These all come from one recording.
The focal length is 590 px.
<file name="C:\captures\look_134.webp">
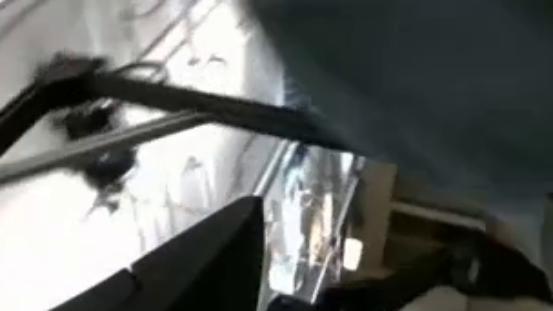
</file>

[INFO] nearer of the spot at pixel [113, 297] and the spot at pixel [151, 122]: spot at pixel [113, 297]
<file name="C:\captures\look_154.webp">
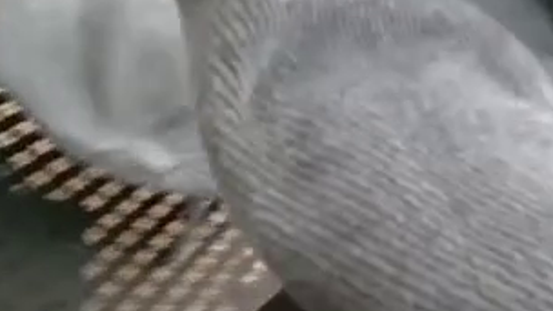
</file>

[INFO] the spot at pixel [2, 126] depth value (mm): 280
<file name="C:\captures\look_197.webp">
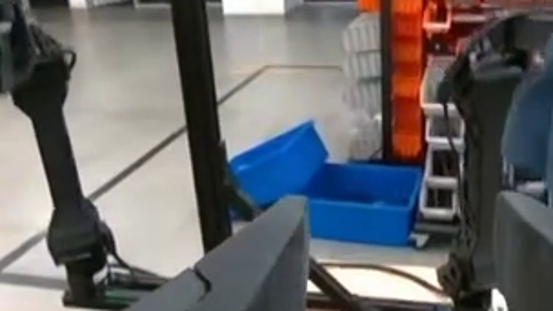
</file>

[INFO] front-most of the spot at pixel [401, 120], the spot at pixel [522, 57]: spot at pixel [522, 57]
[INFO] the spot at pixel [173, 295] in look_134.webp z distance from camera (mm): 69
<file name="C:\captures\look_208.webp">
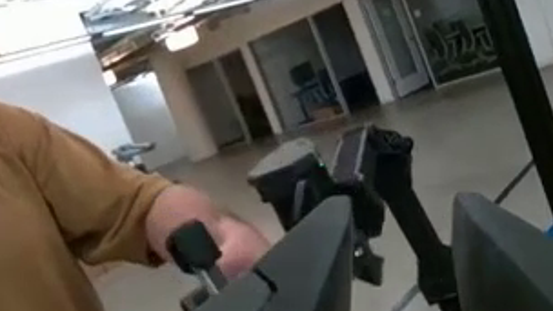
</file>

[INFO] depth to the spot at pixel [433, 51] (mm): 5912
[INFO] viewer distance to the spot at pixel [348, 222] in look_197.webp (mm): 2554
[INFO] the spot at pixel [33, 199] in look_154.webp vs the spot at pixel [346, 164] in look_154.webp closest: spot at pixel [346, 164] in look_154.webp
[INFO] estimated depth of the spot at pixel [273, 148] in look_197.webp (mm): 2811
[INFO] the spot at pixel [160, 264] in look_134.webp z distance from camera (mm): 77
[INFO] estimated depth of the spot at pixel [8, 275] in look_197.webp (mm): 2762
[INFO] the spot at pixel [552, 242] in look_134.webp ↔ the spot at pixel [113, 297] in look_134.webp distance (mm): 71
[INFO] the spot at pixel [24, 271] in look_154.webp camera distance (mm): 257
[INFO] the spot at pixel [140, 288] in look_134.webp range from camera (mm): 71
